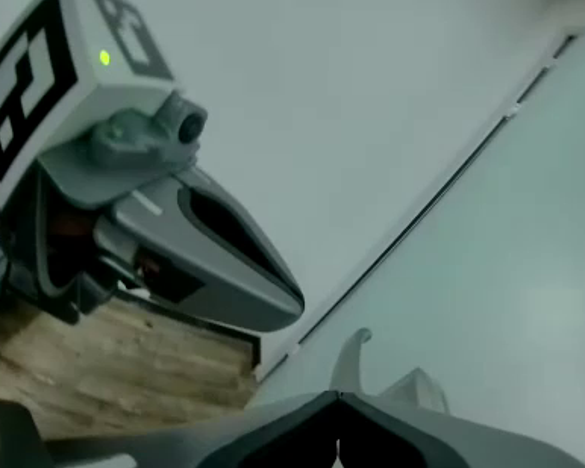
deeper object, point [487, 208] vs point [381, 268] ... point [381, 268]
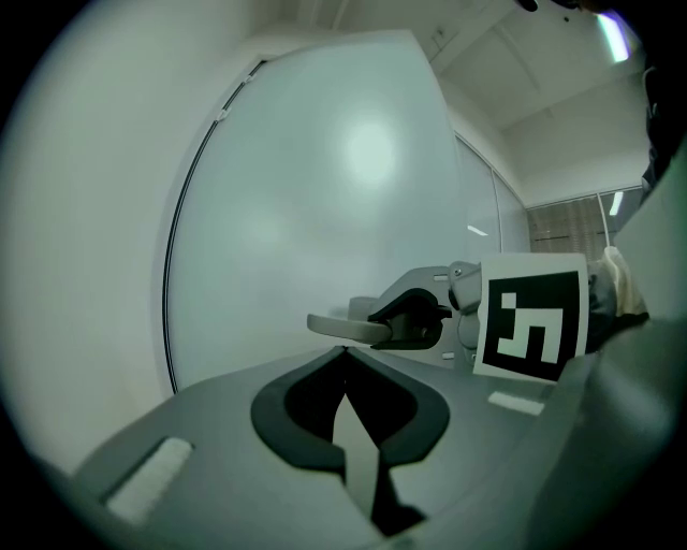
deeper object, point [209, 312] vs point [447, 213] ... point [447, 213]
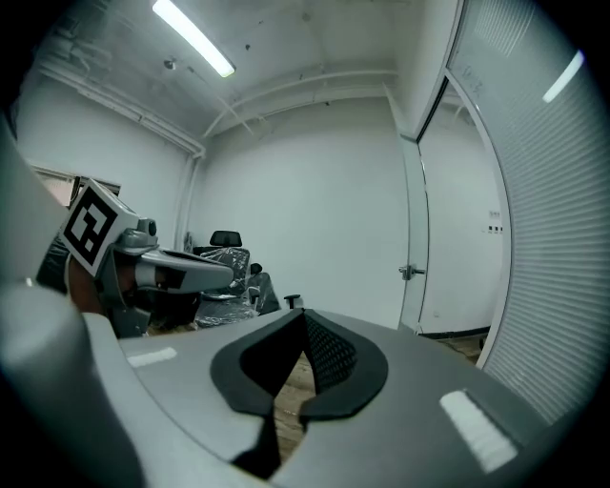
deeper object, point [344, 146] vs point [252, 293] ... point [344, 146]
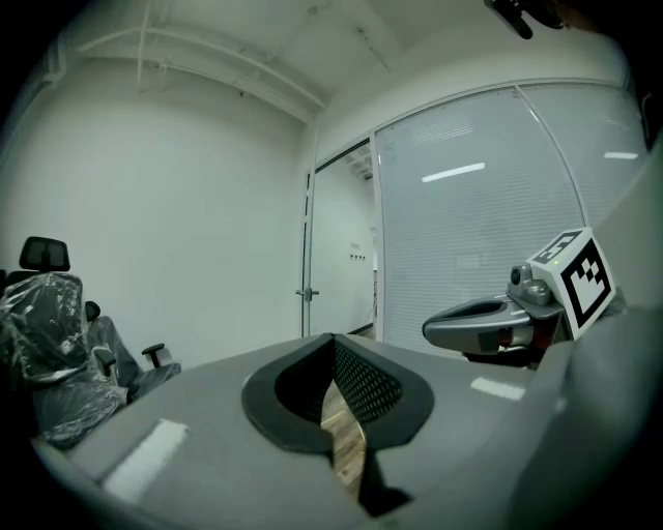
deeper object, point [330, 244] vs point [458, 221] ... point [330, 244]
